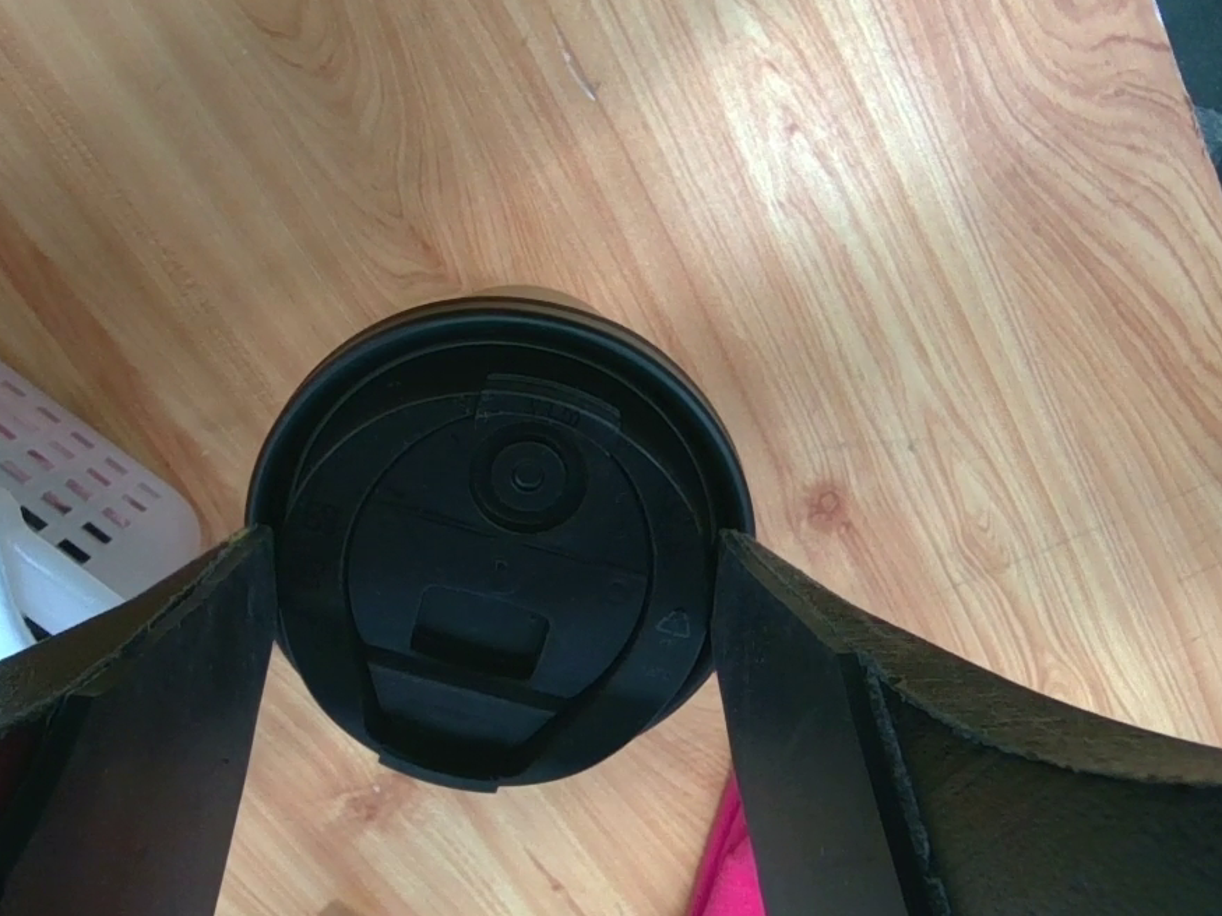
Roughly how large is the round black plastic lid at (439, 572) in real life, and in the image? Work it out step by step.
Physical size ≈ 8.2 cm
Endpoints: (293, 663), (708, 406)
Size in the image = √((708 − 293)² + (663 − 406)²) = 488 px
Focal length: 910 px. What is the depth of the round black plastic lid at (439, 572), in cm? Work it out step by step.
Depth = focal length × physical size / size in the image = 910 × 8.2 / 488 = 15.3 cm
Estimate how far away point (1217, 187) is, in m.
0.215
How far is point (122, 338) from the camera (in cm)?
24.4
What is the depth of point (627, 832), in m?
0.294
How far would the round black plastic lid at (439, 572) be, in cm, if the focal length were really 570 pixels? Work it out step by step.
Depth = focal length × physical size / size in the image = 570 × 8.2 / 488 = 9.6 cm
